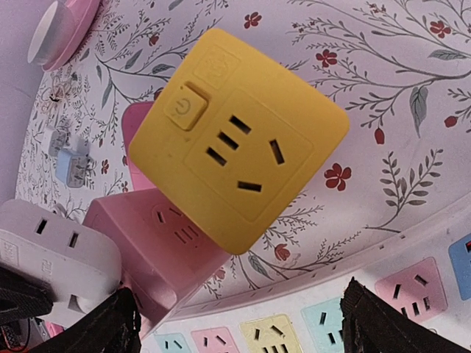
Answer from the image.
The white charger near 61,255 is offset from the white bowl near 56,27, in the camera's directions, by 228 millimetres right, 258 millimetres down and 212 millimetres back.
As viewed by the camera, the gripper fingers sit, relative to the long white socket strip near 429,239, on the left.
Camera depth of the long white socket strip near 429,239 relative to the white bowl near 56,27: closer.
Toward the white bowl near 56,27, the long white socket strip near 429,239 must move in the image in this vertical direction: up.
